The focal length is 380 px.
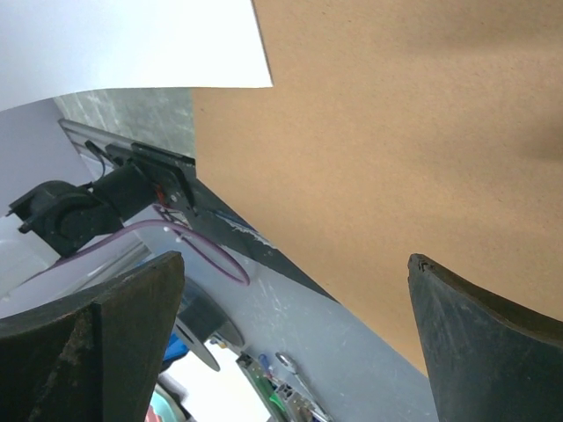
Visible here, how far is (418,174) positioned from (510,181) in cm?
4.7

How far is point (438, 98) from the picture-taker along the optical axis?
17.0 cm

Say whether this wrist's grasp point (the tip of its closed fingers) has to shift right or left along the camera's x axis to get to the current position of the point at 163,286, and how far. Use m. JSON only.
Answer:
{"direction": "left", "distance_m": 0.044}

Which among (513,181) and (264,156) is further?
(264,156)

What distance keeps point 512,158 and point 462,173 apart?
0.026m

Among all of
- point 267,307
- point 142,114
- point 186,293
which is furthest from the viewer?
point 186,293

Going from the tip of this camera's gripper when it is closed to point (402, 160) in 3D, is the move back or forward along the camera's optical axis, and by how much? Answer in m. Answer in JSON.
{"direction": "forward", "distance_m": 0.056}

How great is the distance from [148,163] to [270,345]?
0.355 m

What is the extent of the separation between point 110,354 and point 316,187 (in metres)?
0.198

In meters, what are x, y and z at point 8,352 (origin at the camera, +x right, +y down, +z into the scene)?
(-0.044, 0.023, 0.065)

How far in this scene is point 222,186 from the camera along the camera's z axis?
0.377 m

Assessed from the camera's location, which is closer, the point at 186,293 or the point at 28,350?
the point at 28,350

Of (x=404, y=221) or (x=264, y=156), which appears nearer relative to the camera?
(x=404, y=221)

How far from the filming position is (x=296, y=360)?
1.929 ft

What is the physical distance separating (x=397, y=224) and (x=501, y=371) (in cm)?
17.1

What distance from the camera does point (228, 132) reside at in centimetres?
31.4

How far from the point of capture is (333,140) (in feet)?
0.768

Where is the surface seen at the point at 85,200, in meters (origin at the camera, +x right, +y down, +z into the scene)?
(-0.222, -0.013, 0.450)

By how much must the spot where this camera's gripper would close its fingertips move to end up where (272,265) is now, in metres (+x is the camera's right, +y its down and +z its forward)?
(-0.015, 0.043, 0.275)

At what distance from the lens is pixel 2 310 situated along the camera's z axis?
71.7 centimetres

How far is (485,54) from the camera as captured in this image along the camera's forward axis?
0.479 ft

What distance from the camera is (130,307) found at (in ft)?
0.348

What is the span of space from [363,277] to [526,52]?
0.657 feet

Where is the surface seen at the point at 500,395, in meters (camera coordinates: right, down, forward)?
(0.043, 0.037, 0.072)

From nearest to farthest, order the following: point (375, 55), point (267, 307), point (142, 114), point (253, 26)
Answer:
point (375, 55), point (253, 26), point (142, 114), point (267, 307)

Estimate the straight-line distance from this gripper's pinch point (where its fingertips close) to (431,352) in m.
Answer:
0.060

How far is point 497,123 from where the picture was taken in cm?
15.8
